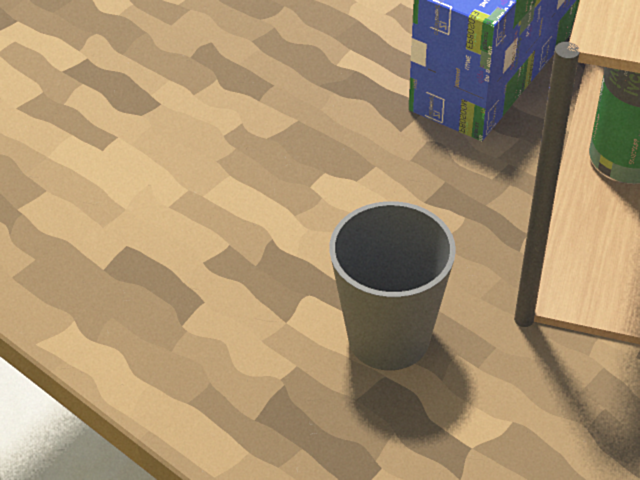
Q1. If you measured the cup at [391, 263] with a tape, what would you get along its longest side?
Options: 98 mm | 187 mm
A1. 98 mm

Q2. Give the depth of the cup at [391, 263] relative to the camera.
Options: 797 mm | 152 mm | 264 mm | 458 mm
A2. 797 mm

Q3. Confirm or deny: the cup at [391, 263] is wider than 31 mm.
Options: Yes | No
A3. Yes

